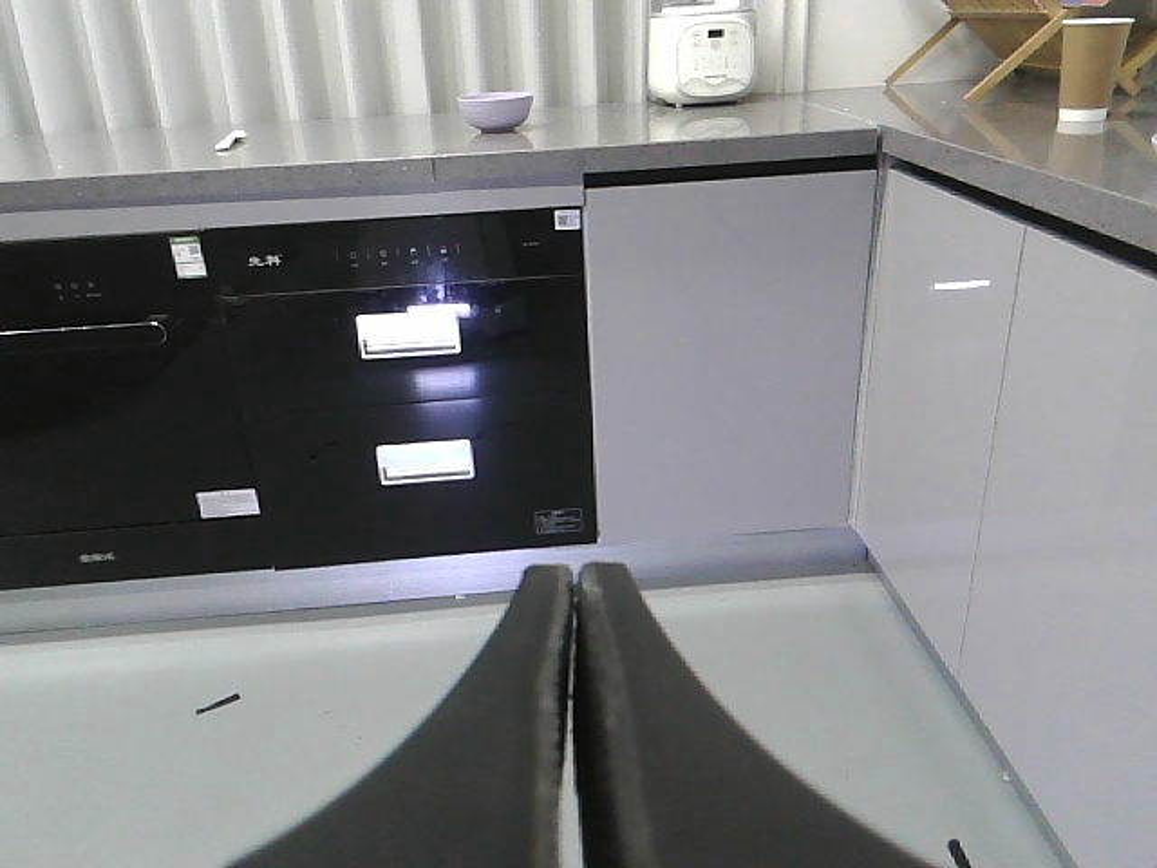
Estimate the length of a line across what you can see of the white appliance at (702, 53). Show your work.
Actual span ≈ 19.8 cm
Edge pixels: (649, 53), (752, 53)
Span in pixels = 752 − 649 = 103 px
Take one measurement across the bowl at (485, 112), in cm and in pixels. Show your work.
Actual span ≈ 11.3 cm
Edge pixels: (461, 112), (528, 112)
Span in pixels = 528 − 461 = 67 px
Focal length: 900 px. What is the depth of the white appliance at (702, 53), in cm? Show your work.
Depth = focal length × actual span ÷ span in pixels = 900 × 19.8 ÷ 103 = 173.0 cm
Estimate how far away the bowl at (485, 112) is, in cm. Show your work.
Depth = focal length × actual span ÷ span in pixels = 900 × 11.3 ÷ 67 = 151.8 cm
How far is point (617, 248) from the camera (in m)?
1.423
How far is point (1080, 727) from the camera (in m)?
0.967
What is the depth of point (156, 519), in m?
1.567
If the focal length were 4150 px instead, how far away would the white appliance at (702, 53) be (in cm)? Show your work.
Depth = focal length × actual span ÷ span in pixels = 4150 × 19.8 ÷ 103 = 797.8 cm
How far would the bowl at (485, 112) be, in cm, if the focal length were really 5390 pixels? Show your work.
Depth = focal length × actual span ÷ span in pixels = 5390 × 11.3 ÷ 67 = 909.1 cm
